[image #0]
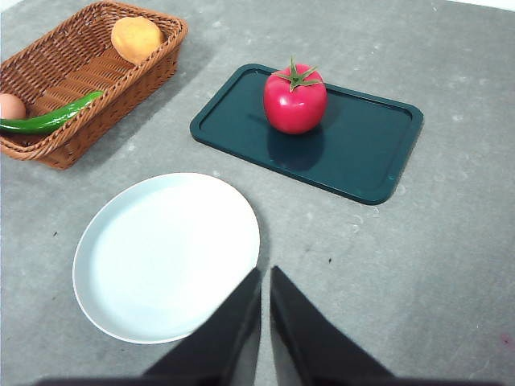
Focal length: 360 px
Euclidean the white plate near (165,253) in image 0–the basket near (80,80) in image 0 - 34 cm
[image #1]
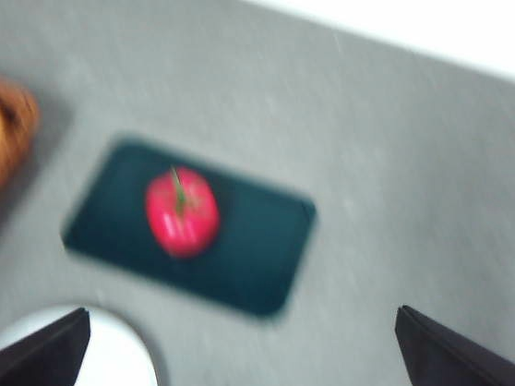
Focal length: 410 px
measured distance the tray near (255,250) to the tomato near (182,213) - 11 cm
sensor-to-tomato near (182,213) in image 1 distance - 42 cm
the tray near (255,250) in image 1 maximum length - 26 cm
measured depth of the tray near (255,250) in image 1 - 48 cm
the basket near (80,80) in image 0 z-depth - 55 cm
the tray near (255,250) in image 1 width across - 15 cm
